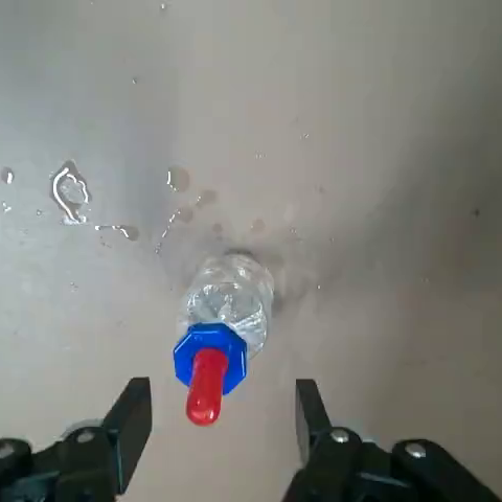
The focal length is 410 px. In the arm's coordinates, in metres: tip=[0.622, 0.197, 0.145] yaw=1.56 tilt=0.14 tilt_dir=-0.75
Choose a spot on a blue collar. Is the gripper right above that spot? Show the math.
Blue collar: pixel (225, 343)
Where the gripper would land: (236, 351)
Offset right in the image ≈ -0.005 m
Offset up in the image ≈ 0.004 m
Image right, in the arm's axes = (cos(yaw), sin(yaw)) = (cos(1.56), sin(1.56)) = (0.011, 1.000)
Image up, in the arm's axes = (-sin(yaw), cos(yaw)) = (-1.000, 0.011)
Move = offset right * image right + offset up * image up = -0.005 * (0.011, 1.000) + 0.004 * (-1.000, 0.011) = (-0.004, -0.005) m
Target = tip + move = (0.622, 0.197) + (-0.004, -0.005) = (0.618, 0.192) m
Distance to move = sqrt((-0.004)^2 + (-0.005)^2) = 0.006 m
Lined up (within 0.02 m)? 0.006 < 0.02, so yes
